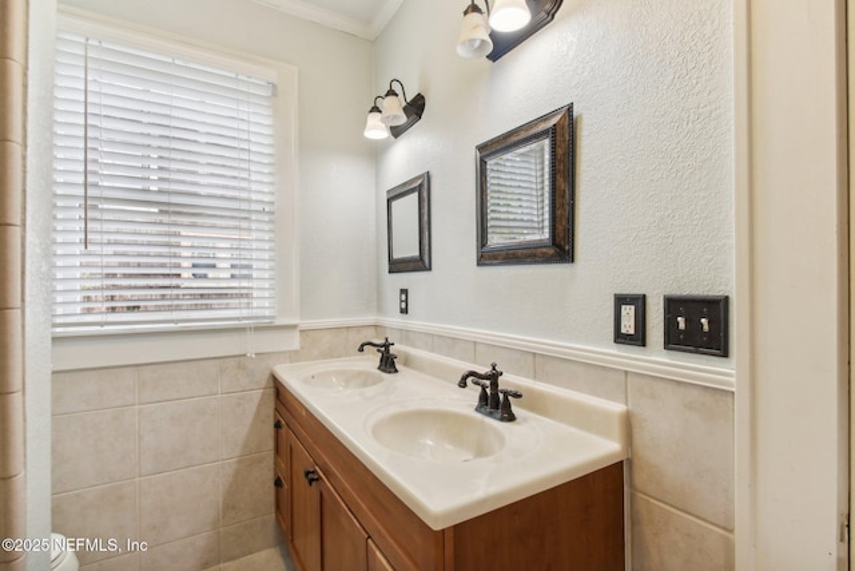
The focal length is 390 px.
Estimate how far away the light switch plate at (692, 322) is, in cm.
82.0
